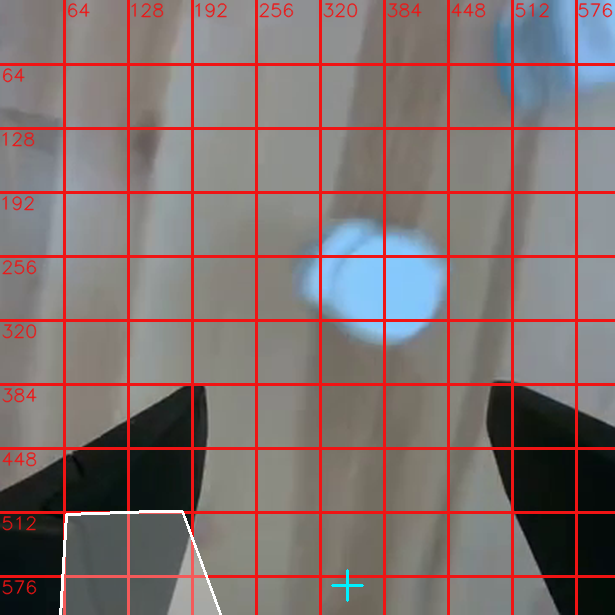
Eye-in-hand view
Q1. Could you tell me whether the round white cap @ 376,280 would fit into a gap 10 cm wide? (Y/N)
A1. Y

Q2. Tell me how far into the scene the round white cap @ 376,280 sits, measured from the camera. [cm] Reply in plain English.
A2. Close to 20.1 cm.

